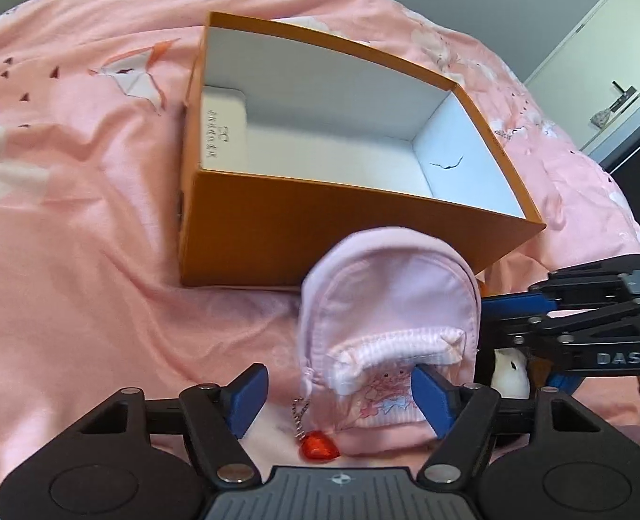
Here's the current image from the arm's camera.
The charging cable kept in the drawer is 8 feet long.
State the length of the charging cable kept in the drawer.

8 feet

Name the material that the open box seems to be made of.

Cardboard

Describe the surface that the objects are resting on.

They are resting on rumpled pink fabric with a printed pattern, which looks like bedding.

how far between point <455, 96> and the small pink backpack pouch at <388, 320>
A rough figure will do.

14in.

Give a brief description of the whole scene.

A small pink backpack-shaped pouch with a red charm sits in front of an open, orange-brown box with a white interior, on patterned pink fabric. Black gripper jaws with blue pads reach in at the bottom, and another black and blue gripper comes in from the right. A pale door with a dark handle is visible in the background.

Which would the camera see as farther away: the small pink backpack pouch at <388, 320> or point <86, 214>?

Point <86, 214>.

